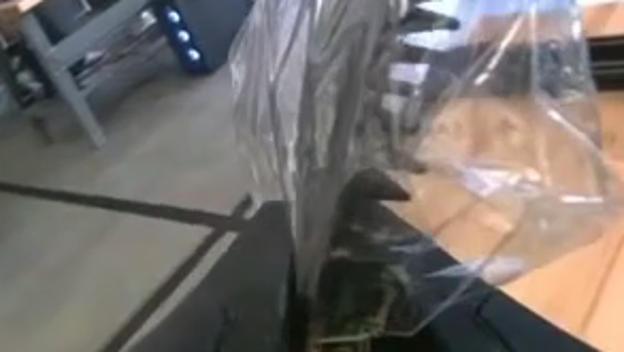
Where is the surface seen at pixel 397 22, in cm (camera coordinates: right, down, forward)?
(0.9, -1.7, 7.4)

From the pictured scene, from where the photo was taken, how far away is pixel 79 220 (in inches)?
120.53

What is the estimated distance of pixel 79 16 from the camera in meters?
3.67

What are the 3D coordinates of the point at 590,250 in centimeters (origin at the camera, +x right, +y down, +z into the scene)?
(20.0, 5.3, 51.6)

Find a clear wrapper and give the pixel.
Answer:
[420, 22]

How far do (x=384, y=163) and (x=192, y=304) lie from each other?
0.03 meters

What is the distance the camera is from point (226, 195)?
271.5 centimetres

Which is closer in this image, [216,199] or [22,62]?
[216,199]

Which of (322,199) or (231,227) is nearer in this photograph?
(322,199)

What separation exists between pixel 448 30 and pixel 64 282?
280.4 cm

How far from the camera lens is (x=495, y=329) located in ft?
0.23

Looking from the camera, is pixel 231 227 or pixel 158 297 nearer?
pixel 158 297

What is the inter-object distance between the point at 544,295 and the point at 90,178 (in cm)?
315.5

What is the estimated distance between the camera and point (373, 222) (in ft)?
0.25

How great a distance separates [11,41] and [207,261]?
220.6cm

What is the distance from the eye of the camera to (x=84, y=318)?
2402mm

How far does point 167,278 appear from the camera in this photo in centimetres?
240.9

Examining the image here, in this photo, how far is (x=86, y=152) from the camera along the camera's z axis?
3720 mm
